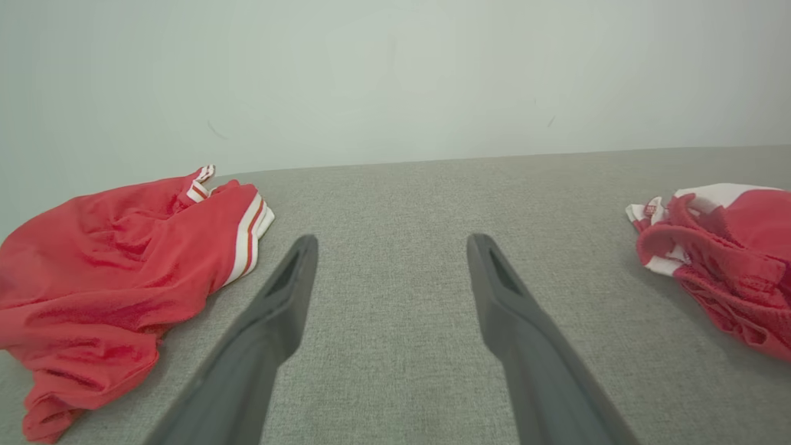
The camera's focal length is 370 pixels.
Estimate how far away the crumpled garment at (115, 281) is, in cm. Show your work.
Real span ≈ 22.4 cm
Endpoints: (10, 353), (254, 186)
Span in pixels = √((254 - 10)² + (353 - 186)²) = 296 px
Depth = focal length · real span / span in pixels = 370 · 22.4 / 296 = 28.0 cm
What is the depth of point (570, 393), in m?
0.063
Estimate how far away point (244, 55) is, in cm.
59.7
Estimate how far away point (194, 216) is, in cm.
32.0
